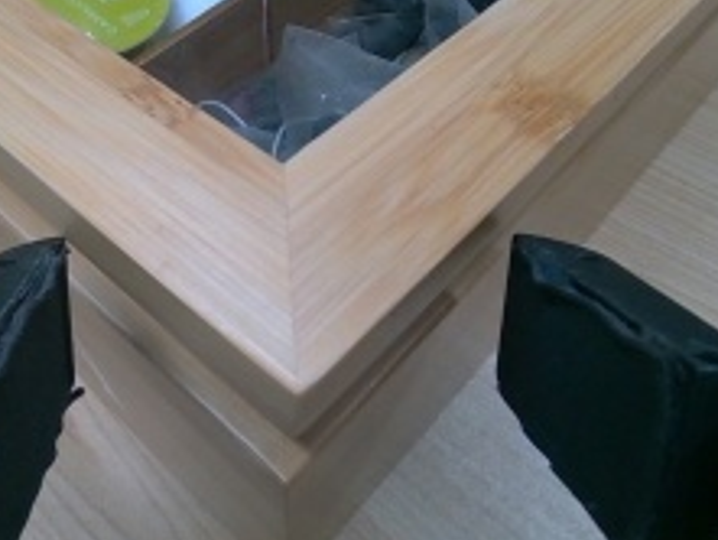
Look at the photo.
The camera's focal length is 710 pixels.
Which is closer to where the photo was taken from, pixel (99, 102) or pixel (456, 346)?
That would be pixel (99, 102).
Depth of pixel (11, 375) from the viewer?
It's roughly 0.066 m from the lens.
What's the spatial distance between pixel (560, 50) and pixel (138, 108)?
They're about 0.061 m apart.
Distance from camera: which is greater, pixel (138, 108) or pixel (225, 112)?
Pixel (225, 112) is the farther one.
